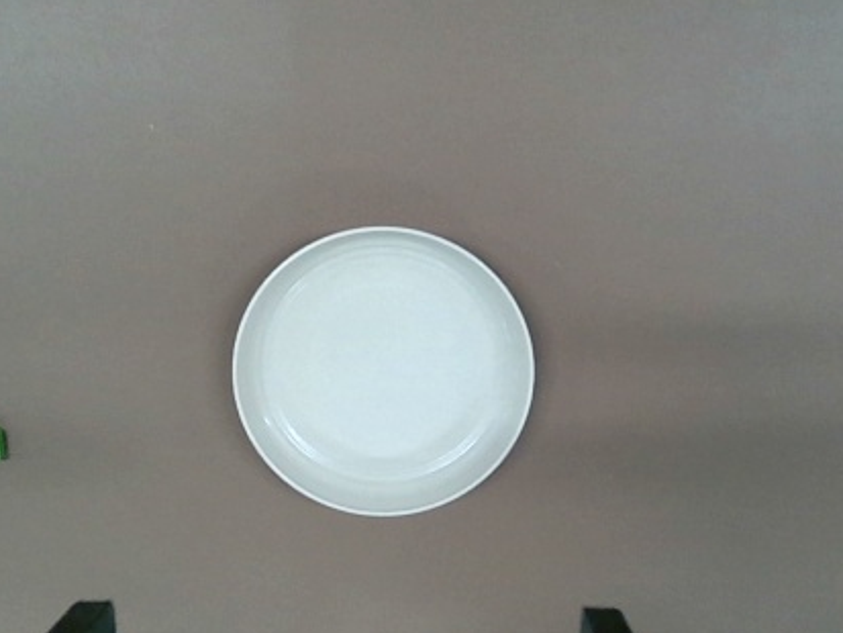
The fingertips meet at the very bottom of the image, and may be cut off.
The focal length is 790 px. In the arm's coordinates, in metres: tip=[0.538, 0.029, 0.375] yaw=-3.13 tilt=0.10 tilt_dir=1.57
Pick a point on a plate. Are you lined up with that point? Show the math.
Plate: at (382, 346)
Spot straight below the gripper: (386, 309)
Offset right in the image ≈ -0.003 m
Offset up in the image ≈ -0.025 m
Image right, in the arm's axes = (cos(yaw), sin(yaw)) = (cos(-3.13), sin(-3.13)) = (-1.000, -0.012)
Image up, in the arm's axes = (-sin(yaw), cos(yaw)) = (0.012, -1.000)
Move = offset right × image right + offset up × image up = -0.003 × (-1.000, -0.012) + (-0.025) × (0.012, -1.000) = (0.003, 0.025) m
Target = tip + move = (0.538, 0.029) + (0.003, 0.025) = (0.541, 0.054) m
Length of the move = √(0.003² + 0.025²) = 0.025 m
Lined up (within 0.02 m)? 0.025 ≥ 0.02, so no
